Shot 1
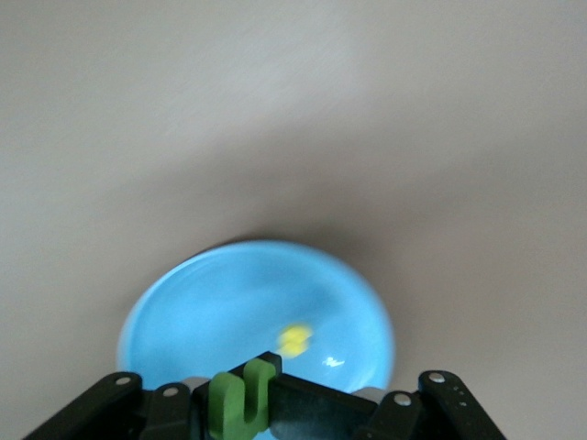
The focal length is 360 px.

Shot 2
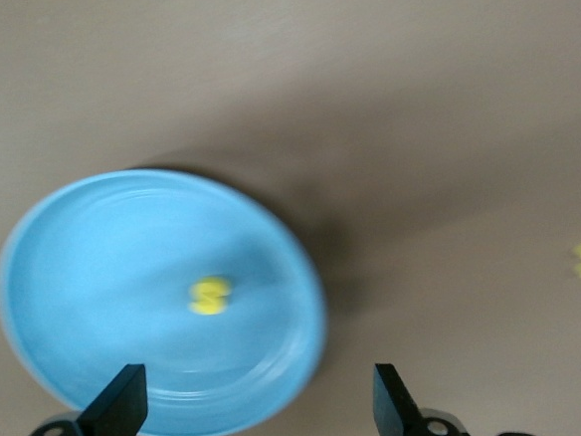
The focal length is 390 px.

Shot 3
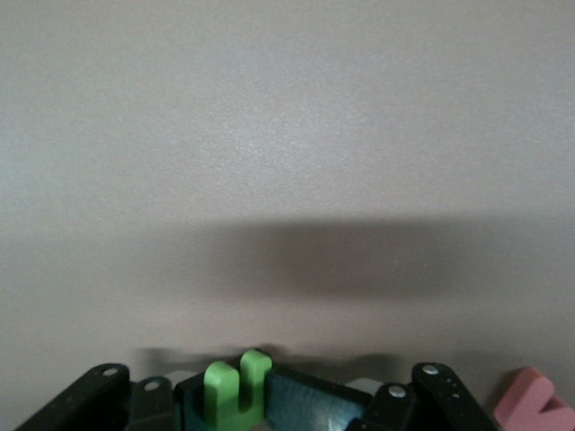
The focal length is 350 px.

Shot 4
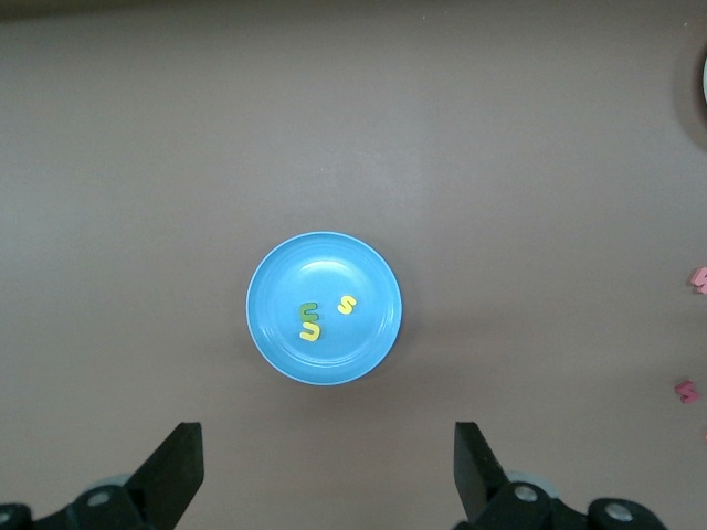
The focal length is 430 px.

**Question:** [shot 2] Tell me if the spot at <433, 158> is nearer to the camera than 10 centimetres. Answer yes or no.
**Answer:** No

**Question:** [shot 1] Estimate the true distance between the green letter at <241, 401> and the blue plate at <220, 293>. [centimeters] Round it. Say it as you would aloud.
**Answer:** Fifteen centimetres

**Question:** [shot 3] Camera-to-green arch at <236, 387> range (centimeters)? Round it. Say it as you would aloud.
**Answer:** Twelve centimetres

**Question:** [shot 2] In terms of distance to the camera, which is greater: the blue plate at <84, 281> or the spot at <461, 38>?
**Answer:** The blue plate at <84, 281>

